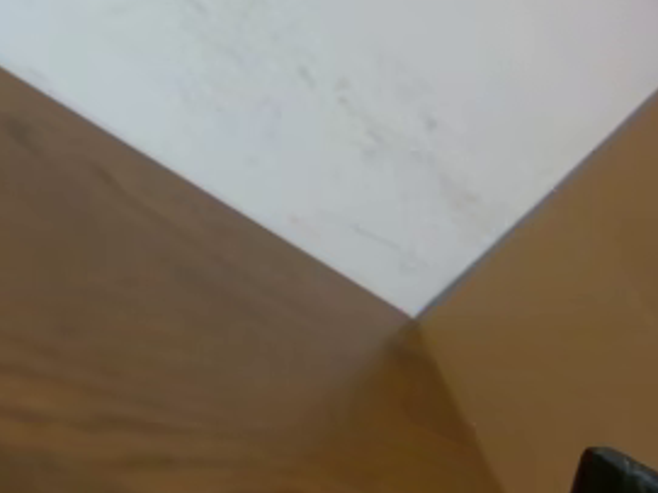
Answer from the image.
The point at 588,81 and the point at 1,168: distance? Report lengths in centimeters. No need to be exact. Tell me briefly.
The estimated distance from the point at 1,168 to the point at 588,81 is 50 centimeters.

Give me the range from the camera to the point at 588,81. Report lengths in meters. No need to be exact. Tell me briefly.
The camera sees the point at 588,81 at a depth of 0.72 meters.

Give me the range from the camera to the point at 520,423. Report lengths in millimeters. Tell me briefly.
From the lens, the point at 520,423 is about 673 millimeters away.

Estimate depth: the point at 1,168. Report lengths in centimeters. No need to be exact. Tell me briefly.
Looking through the camera, the point at 1,168 is about 45 centimeters away.

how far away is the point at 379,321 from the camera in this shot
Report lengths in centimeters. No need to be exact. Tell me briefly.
The distance from the camera to the point at 379,321 is 73 centimeters.

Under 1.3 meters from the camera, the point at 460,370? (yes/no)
Yes

